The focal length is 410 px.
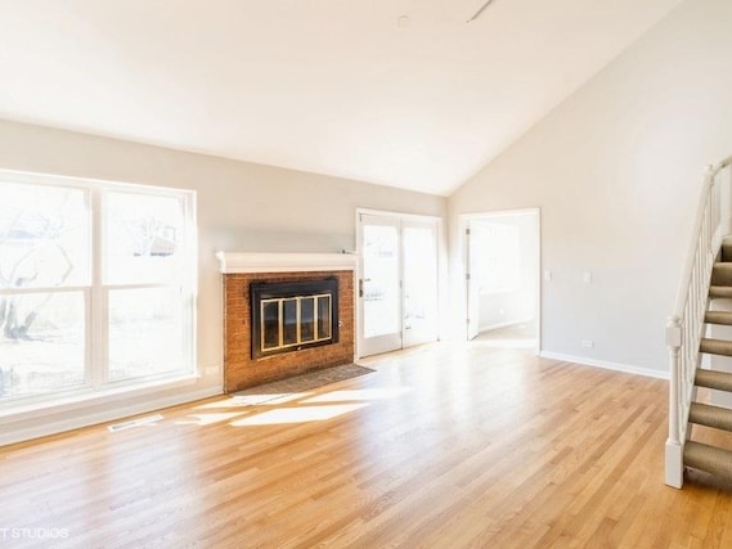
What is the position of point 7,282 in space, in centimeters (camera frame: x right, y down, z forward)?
(-273, 6, 315)

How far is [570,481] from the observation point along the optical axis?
8.10 feet

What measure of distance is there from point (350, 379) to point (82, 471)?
2537 mm

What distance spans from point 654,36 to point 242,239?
5.01m

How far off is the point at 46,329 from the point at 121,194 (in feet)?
4.16

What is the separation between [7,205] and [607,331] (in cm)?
611

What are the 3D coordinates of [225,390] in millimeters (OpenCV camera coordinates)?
(-1421, 1174, 4172)

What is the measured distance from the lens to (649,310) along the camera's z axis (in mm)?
4693

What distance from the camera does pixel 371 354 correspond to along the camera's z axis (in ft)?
18.7

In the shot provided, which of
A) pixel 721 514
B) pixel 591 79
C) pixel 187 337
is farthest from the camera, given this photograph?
pixel 591 79

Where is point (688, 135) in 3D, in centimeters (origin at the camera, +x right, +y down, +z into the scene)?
(346, -149, 437)

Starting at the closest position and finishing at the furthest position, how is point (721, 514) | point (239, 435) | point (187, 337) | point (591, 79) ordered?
point (721, 514)
point (239, 435)
point (187, 337)
point (591, 79)

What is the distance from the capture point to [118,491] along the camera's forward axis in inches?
96.0

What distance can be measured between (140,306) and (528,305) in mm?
7303

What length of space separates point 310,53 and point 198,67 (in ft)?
2.80

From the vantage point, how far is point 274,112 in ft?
12.4

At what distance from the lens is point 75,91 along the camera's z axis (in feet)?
9.67

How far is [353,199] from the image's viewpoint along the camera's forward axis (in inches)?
214

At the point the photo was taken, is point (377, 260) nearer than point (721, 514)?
No

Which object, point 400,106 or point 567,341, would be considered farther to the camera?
point 567,341

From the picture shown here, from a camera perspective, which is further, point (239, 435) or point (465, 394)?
point (465, 394)

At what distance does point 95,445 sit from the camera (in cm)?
306

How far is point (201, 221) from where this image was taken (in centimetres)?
401
